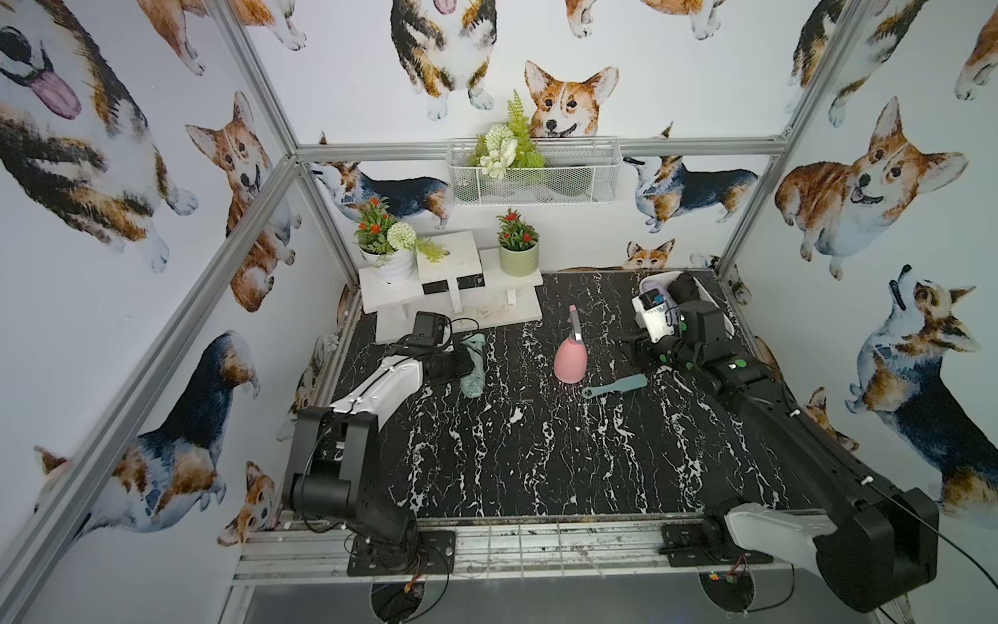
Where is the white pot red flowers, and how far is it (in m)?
(390, 248), 0.899 m
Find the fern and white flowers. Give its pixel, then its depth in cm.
(503, 147), 80.4 cm
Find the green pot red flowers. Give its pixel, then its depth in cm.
(519, 242), 92.6 cm
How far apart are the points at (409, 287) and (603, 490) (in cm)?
66.5
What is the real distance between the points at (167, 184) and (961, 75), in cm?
124.6
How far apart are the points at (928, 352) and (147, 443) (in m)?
1.236
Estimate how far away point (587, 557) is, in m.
0.750
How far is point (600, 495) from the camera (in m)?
0.821
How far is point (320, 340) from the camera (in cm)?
107.4
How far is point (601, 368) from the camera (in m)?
1.022
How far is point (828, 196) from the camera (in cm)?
86.4
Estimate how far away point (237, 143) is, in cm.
76.9
